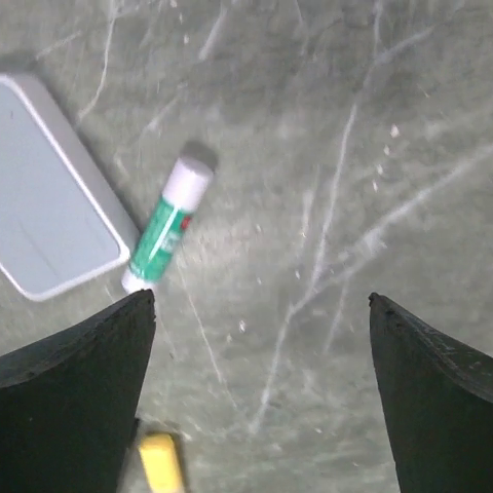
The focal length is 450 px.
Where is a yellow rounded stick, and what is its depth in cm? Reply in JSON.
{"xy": [157, 451], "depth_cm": 30.1}
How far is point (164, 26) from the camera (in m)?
0.21
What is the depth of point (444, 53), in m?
0.21
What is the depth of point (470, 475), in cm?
7.0
